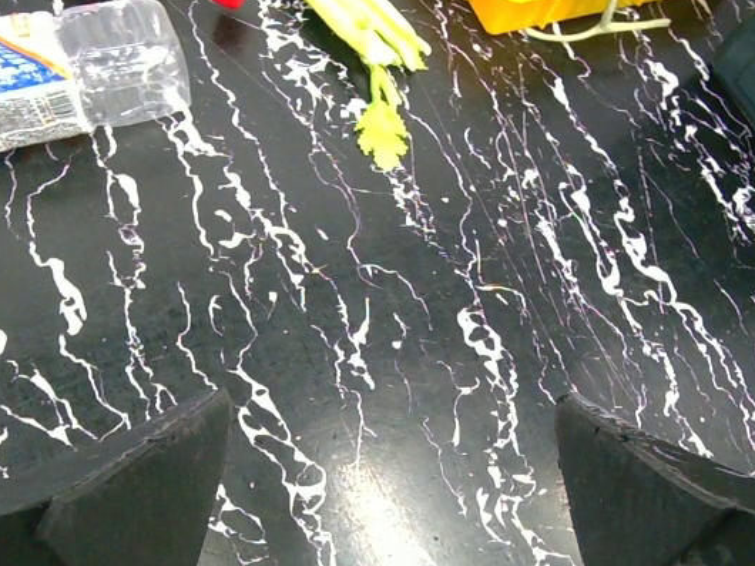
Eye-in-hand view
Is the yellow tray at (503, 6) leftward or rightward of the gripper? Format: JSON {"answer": "right"}
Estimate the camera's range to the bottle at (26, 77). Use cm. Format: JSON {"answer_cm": 31}
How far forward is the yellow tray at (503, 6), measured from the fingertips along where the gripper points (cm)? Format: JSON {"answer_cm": 42}
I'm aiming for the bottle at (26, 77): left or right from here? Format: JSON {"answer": "left"}
